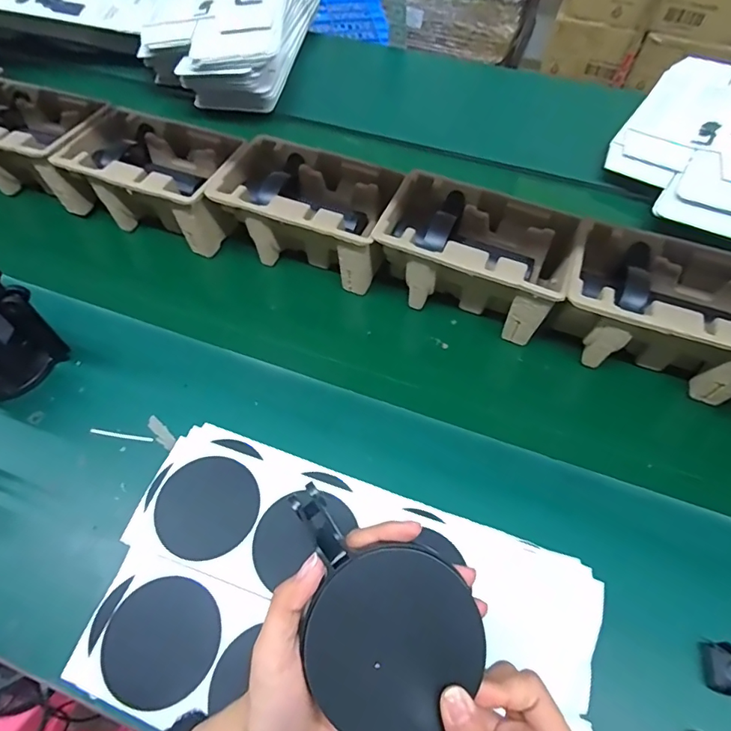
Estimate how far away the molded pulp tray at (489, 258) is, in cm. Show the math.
Edge pixels: (372, 232), (566, 291)
Actual size ≈ 25.3 cm
Size in pixels = √((566 − 372)² + (291 − 232)²) = 203 px
Focal length ≈ 470 px
Distance from the camera = focal length × actual size ÷ size in pixels = 470 × 25.3 ÷ 203 = 58.6 cm
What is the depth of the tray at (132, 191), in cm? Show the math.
Edge pixels: (51, 164), (236, 220)
Actual size ≈ 27.4 cm
Size in pixels = √((236 − 51)² + (220 − 164)²) = 193 px
Distance from the camera = focal length × actual size ÷ size in pixels = 470 × 27.4 ÷ 193 = 66.7 cm
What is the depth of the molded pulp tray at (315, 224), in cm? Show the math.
Edge pixels: (205, 190), (381, 246)
Actual size ≈ 25.0 cm
Size in pixels = √((381 − 205)² + (246 − 190)²) = 185 px
Distance from the camera = focal length × actual size ÷ size in pixels = 470 × 25.0 ÷ 185 = 63.5 cm
